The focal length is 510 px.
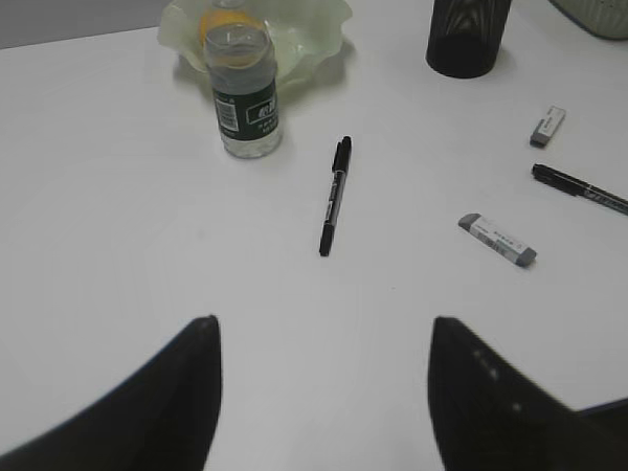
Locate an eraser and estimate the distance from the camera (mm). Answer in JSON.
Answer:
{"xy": [497, 240], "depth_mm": 417}

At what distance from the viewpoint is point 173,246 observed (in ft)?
1.432

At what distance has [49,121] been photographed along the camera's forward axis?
54.4 cm

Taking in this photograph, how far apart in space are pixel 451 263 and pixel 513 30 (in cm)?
36.2

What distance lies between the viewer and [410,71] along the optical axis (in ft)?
1.893

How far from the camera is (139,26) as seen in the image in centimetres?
65.2

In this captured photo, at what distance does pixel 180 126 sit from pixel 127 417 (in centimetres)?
48.9

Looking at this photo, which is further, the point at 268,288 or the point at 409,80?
the point at 409,80

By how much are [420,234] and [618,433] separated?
0.626ft

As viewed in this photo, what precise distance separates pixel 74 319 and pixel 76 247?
0.071 metres

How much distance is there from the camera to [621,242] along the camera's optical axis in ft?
1.387

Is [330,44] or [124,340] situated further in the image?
[330,44]

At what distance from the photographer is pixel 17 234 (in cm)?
45.1

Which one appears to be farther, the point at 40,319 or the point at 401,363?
the point at 40,319

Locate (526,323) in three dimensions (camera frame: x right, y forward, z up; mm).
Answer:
(155, 382, -64)

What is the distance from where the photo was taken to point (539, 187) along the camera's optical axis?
18.19 inches

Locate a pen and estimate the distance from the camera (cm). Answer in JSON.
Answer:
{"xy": [334, 195], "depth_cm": 45.4}

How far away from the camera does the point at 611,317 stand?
0.382 m

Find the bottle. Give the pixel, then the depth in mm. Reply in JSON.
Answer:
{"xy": [244, 88], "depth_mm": 435}

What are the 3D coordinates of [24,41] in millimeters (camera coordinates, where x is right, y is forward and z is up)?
(-358, 634, 241)
